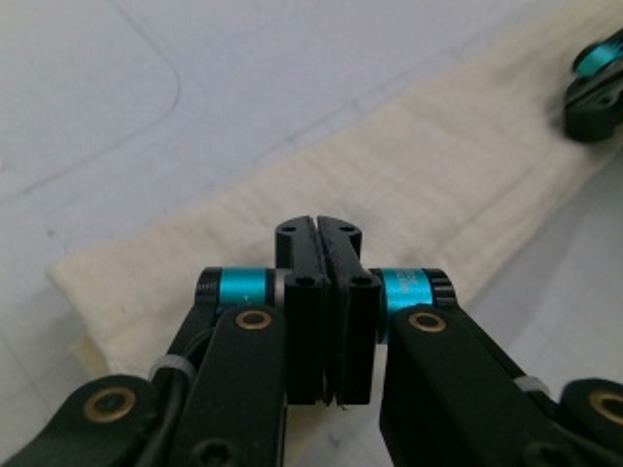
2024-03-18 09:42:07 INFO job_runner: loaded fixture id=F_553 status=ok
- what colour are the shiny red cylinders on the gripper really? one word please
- turquoise
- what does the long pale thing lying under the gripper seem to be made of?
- woven fabric, maybe cotton
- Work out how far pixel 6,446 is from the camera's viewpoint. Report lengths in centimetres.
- 9.7 centimeters
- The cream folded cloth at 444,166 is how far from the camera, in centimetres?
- 17.7 centimeters
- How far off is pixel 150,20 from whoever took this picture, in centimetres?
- 18.2 centimeters
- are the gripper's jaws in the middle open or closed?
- closed, or very nearly
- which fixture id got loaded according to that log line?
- the fixture id loaded was F_553.
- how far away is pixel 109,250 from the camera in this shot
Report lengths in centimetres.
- 12.7 centimeters
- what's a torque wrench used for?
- tightening bolts to a set torque
